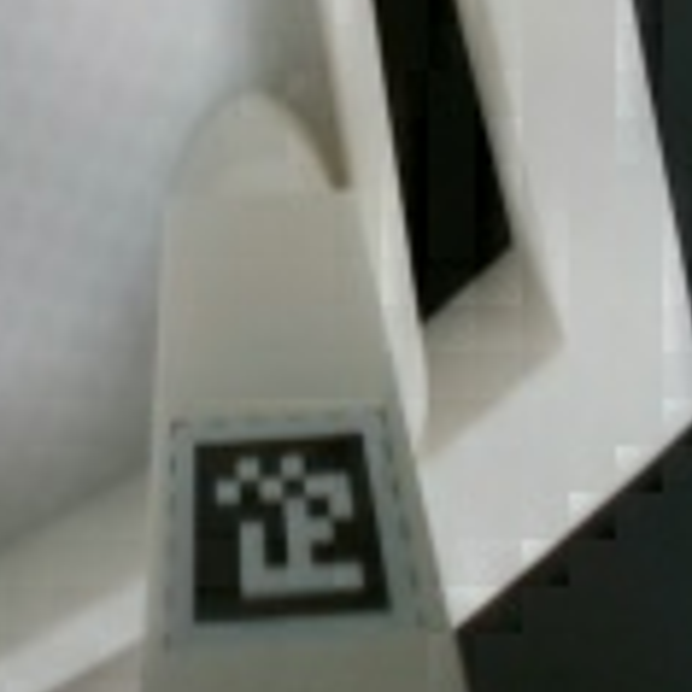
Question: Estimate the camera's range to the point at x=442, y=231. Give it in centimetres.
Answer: 18.7 centimeters

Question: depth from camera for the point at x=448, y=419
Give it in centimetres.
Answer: 17.0 centimeters

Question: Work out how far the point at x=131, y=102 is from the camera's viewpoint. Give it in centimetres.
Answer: 17.1 centimeters

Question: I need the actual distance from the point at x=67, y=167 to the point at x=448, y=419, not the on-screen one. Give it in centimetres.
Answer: 7.6 centimeters

